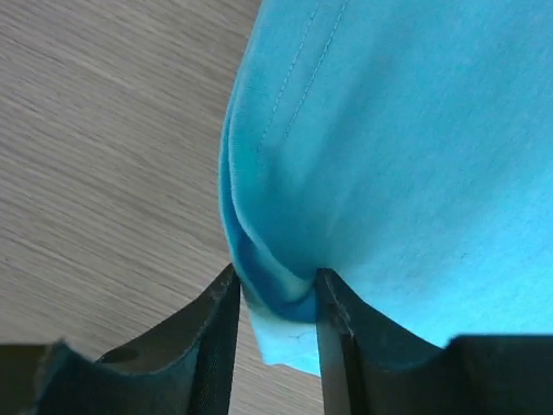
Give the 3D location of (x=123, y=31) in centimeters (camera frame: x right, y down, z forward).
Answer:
(-4.3, -5.0, 12.5)

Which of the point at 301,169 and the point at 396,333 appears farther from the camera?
the point at 301,169

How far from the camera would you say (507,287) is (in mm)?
140

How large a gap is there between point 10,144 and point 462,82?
147 mm

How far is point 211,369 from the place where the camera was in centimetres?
8.3

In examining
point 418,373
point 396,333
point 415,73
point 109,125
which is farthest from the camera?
point 109,125

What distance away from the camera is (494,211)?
5.02 inches

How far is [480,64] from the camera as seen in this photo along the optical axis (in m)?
0.109

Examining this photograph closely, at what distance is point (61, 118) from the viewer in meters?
0.142

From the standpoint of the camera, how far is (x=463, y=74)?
0.111m

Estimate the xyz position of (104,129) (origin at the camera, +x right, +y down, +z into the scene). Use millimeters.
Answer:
(-55, -25, 141)

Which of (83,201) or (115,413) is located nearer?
(115,413)

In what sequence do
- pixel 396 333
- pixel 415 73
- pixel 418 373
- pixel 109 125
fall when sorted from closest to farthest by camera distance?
pixel 418 373, pixel 396 333, pixel 415 73, pixel 109 125

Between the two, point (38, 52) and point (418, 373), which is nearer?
point (418, 373)

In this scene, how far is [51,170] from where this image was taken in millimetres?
154

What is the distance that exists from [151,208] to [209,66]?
55 millimetres

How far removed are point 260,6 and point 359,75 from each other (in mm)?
31

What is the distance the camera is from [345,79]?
11.8 cm

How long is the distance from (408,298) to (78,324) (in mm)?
145

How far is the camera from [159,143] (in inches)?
5.52

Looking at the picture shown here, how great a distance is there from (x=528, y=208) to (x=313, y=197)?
0.210 ft

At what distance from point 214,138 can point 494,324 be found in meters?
0.116

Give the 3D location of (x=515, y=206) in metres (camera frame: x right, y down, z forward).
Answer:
(0.071, 0.000, 0.125)
